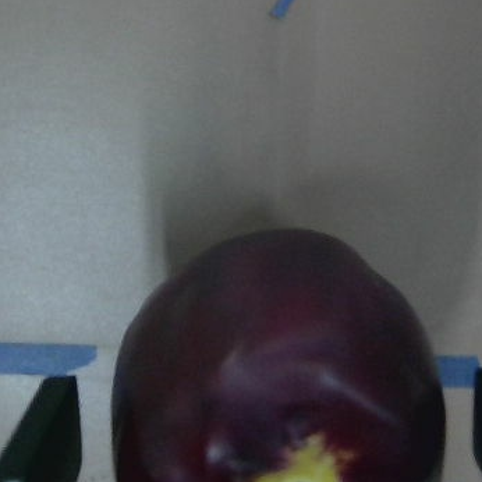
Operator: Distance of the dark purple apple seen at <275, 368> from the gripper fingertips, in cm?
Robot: 5.2 cm
